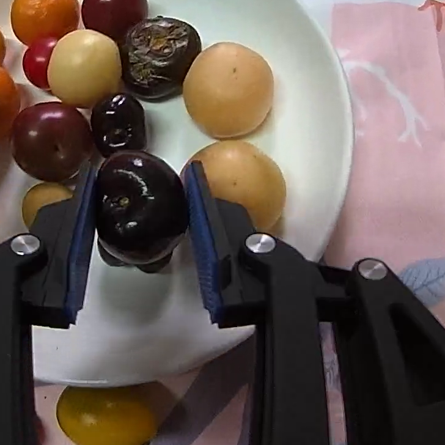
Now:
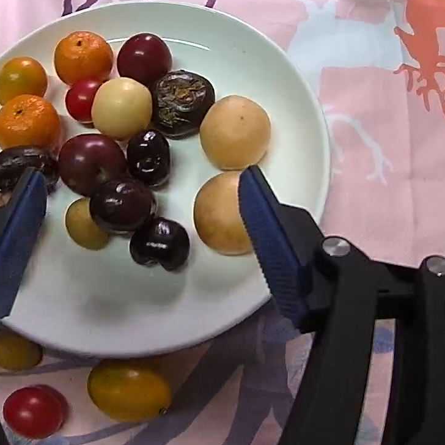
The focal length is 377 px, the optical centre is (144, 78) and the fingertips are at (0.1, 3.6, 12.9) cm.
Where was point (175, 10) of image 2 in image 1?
out of view
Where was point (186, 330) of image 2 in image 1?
[174, 349]
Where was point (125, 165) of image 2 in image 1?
[90, 138]
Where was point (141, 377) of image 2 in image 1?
[117, 408]
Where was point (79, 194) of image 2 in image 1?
[35, 178]
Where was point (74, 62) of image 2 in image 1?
[30, 18]
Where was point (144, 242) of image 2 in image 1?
[113, 236]
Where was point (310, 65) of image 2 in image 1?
[318, 2]
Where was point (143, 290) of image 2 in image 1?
[120, 297]
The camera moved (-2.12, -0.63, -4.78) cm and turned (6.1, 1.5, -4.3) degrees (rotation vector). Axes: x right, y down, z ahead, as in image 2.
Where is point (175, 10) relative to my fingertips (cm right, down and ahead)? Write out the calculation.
Match in image 1: out of view, so can't triangulate
Estimated depth: about 29.5 cm
Right of the camera = (x - centre x) * depth / focal length = (175 - 144) * 29.5 / 377 = 2.4 cm
Down from the camera = (y - centre y) * depth / focal length = (10 - 78) * 29.5 / 377 = -5.3 cm
Offset = (right, down, depth) - fingertips = (2.4, -5.3, 29.5) - (0.1, 3.6, 12.9) = (2.3, -8.9, 16.6) cm
Between the fingers? no
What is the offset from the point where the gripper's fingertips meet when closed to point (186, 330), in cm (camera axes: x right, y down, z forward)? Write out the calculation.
Match in image 1: (174, 349)
Lens distortion: large, but it mostly cancels out here
Without the rotation = (174, 349) rotated by (-6.1, -1.5, 4.3) degrees = (143, 416)
Disparity in y = 416 - 330 = 86 px
Pixels from centre = 416 - 78 = 338 px
Depth = (focal length * move down - pixels from centre * move ahead) / disparity = (377 * (-0.63) - 338 * (-4.78)) / 86 = (-237.51 - (-1615.64)) / 86 = 1378.13 / 86 = 16.0 cm
Right of the camera: about 2.1 cm
Down from the camera: about 12.8 cm
Offset = (right, down, depth) - fingertips = (2.1, 12.8, 16.0) - (0.1, 3.6, 12.9) = (2.0, 9.2, 3.1) cm
Between the fingers? no
